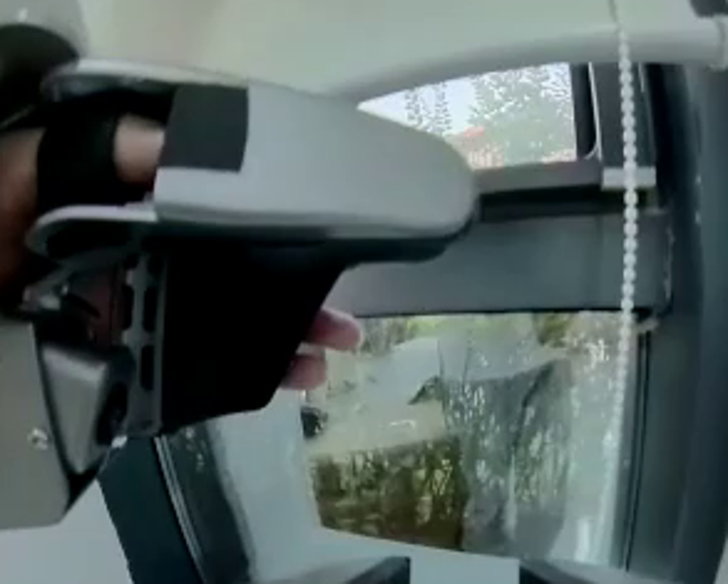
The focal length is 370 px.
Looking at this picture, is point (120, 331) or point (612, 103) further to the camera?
point (612, 103)

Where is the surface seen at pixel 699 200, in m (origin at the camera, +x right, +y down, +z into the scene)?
(0.163, -0.056, 0.143)

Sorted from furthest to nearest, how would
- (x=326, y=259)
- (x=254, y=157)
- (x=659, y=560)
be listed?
(x=659, y=560) → (x=326, y=259) → (x=254, y=157)

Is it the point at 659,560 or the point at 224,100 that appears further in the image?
the point at 659,560

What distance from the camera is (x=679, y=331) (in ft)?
0.567

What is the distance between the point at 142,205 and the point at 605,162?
230 millimetres

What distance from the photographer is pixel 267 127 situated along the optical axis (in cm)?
11.2

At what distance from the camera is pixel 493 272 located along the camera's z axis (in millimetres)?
251

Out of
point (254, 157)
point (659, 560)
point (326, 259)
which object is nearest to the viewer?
point (254, 157)

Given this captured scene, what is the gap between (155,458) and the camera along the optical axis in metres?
0.609

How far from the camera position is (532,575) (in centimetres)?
5.9

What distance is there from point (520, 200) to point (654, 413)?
0.188 m

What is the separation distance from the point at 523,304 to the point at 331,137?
0.179 metres

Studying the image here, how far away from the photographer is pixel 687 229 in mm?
163

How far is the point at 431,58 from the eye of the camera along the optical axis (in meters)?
0.175

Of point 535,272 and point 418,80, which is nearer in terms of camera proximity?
point 418,80

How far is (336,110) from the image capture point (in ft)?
0.393

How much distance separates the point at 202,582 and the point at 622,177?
0.914 meters

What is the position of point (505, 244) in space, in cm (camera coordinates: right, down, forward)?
(9.4, -3.5, 24.6)

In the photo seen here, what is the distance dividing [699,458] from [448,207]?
188mm

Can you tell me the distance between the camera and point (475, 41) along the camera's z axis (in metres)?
0.163

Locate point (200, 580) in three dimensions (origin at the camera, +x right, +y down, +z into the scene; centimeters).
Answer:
(-36.4, 54.4, 61.7)

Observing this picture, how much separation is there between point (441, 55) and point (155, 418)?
0.201 m
